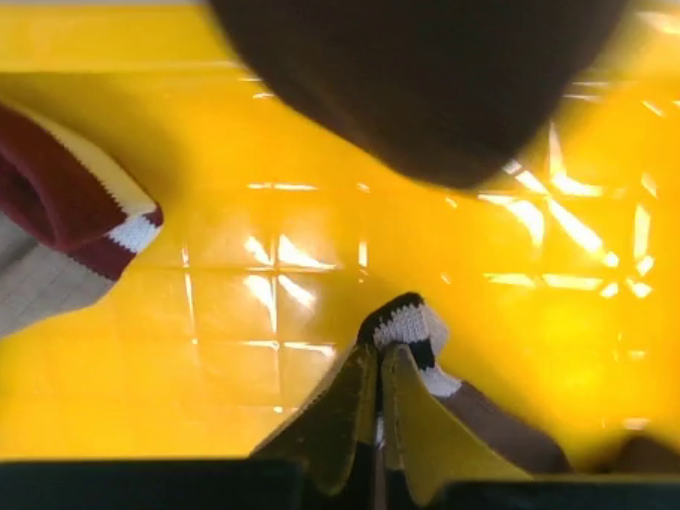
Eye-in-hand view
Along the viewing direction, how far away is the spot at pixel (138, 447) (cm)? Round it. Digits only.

22

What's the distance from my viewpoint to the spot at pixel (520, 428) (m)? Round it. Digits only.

0.19

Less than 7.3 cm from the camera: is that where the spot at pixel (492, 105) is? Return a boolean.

false

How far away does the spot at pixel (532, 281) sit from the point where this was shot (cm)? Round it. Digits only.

18

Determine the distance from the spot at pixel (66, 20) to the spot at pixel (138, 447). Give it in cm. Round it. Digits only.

16

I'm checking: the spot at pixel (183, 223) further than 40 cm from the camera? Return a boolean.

false

